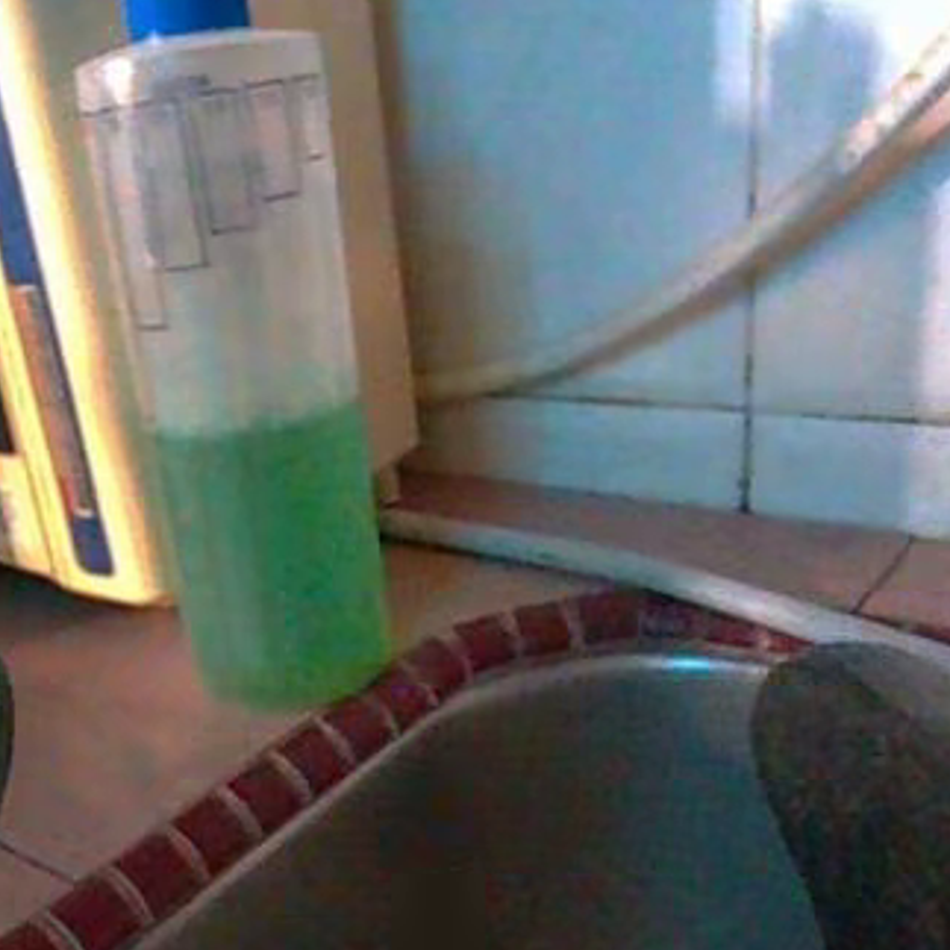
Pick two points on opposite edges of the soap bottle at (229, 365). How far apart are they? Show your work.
Real size ≈ 6.1 cm
Edges: (128, 377), (356, 351)
Size in pixels = sqrt((356 - 128)^2 + (377 - 351)^2) = 229 px
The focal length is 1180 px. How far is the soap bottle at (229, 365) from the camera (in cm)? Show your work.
Depth = focal length * real size / size in pixels = 1180 * 6.1 / 229 = 31.4 cm
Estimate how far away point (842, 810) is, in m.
0.085
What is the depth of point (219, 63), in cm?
27.3
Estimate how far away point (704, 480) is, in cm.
42.7
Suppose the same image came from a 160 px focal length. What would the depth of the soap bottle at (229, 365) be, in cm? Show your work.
Depth = focal length * real size / size in pixels = 160 * 6.1 / 229 = 4.3 cm
